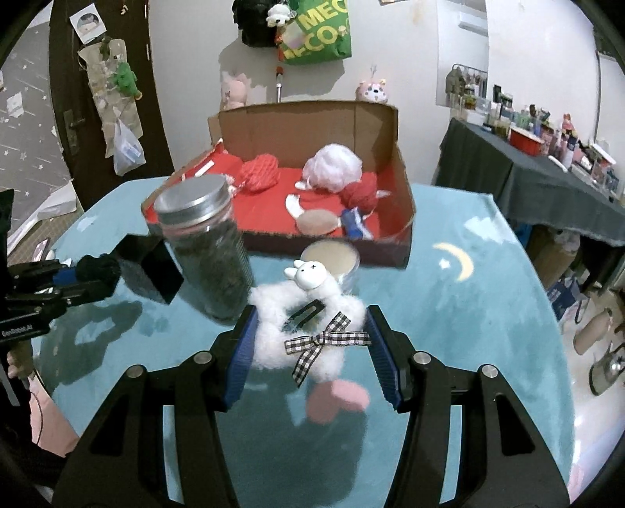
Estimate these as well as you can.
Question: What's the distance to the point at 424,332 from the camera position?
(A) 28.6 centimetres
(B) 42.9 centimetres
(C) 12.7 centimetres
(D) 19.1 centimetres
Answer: (D)

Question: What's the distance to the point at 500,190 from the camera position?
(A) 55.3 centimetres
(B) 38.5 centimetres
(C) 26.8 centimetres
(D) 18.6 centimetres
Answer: (A)

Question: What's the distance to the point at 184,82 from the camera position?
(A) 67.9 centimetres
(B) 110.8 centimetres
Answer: (B)

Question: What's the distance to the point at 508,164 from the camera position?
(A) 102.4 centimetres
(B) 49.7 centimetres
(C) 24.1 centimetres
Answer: (B)

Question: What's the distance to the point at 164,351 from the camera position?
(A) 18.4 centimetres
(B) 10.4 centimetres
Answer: (A)

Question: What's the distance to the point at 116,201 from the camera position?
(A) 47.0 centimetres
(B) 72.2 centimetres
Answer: (A)

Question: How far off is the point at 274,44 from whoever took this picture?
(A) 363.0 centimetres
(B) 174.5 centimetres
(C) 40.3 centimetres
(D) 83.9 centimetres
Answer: (D)

